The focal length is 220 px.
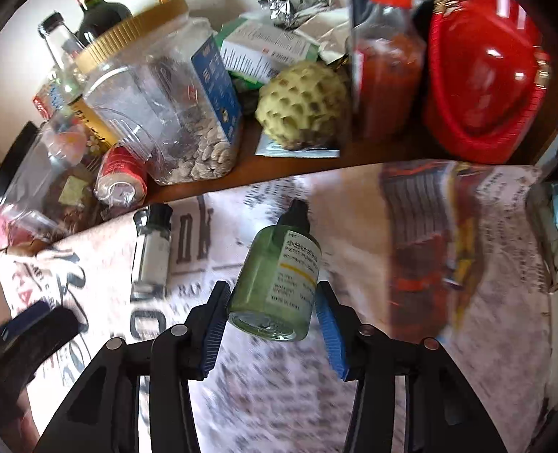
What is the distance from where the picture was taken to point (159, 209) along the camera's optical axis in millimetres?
155

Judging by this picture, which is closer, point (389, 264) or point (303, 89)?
point (389, 264)

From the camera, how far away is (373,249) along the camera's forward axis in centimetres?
13.2

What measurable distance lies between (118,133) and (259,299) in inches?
8.39

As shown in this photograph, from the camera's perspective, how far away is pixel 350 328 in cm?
8.1

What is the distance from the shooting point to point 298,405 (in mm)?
99

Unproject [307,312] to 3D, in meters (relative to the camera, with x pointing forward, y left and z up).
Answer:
(0.100, -0.014, -0.040)

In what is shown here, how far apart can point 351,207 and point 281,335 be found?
9.3 centimetres

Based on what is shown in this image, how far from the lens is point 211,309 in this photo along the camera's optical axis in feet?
0.300

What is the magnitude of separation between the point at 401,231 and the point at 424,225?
2.0cm

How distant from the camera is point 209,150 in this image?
19.5 centimetres

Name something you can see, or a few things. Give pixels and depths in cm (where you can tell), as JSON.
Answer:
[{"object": "white printed label", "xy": [278, 279], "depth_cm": 10.0}, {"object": "red plastic scoop-shaped container", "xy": [484, 87]}, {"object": "pale green knobbly fruit", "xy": [302, 105]}, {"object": "gold lid", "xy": [130, 34]}, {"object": "red sauce bottle", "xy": [389, 65], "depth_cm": 14.2}, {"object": "printed newspaper-pattern cloth", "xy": [349, 247], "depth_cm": 13.6}]

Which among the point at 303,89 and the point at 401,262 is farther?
the point at 303,89

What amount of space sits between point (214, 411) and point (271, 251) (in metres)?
0.111

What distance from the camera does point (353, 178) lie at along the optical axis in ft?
0.507

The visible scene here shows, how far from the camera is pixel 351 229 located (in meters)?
0.140

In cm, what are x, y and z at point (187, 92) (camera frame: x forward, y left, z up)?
(16.2, 7.9, 12.0)

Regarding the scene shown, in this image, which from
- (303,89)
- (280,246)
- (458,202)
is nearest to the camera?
(280,246)
